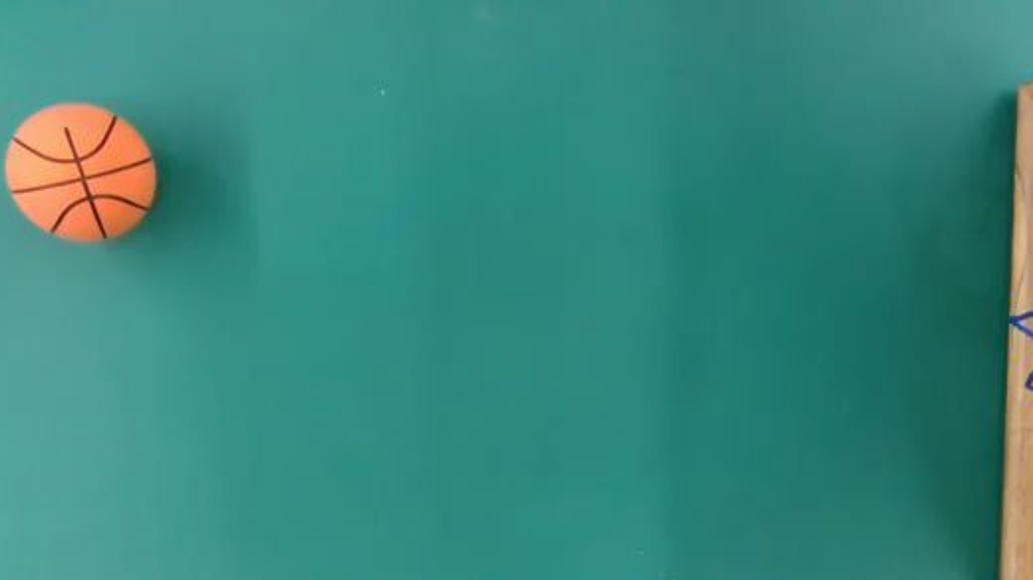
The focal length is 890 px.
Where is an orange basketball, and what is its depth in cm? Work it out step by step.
Location: (80, 157)
Edges: (52, 231), (110, 113)
Apparent size = sqrt((110 - 52)^2 + (231 - 113)^2) = 131 px
Real size: about 5.8 cm
Depth = focal length * real size / apparent size = 890 * 5.8 / 131 = 39.4 cm
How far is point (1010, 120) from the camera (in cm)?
45.0
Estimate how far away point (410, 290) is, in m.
0.44
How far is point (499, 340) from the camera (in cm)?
44.5
